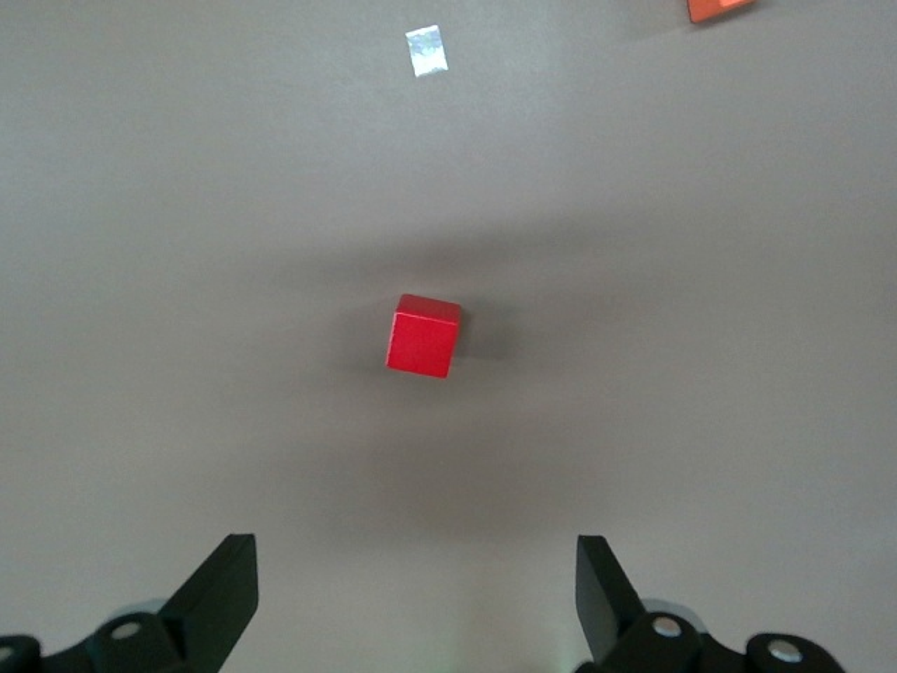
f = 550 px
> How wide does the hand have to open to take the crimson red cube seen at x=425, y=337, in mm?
The crimson red cube seen at x=425, y=337 is roughly 50mm across.
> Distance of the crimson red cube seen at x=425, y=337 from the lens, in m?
The crimson red cube seen at x=425, y=337 is at a depth of 0.412m.
